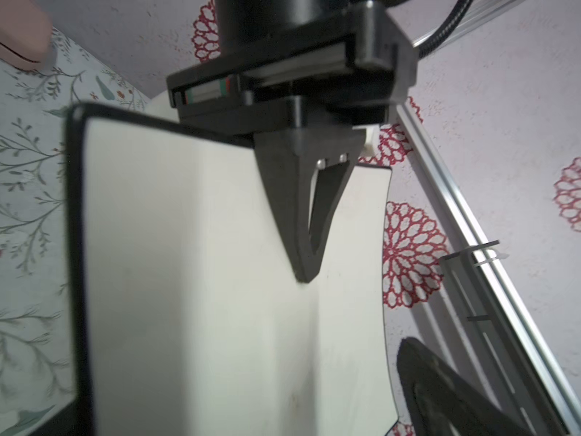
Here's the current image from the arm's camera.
Which one is deeper in the image, the surface at column 249, row 170 or the surface at column 435, row 111?
The surface at column 435, row 111
Which sits closer to the camera, the surface at column 323, row 413 or the surface at column 454, row 380, in this frame?
The surface at column 454, row 380
Is the surface at column 319, row 225 set back farther from the camera than the surface at column 500, row 366? (Y/N)
N
Can you tell how far the surface at column 426, row 285 is from the camera (inches)? No need to be exact.
20 inches
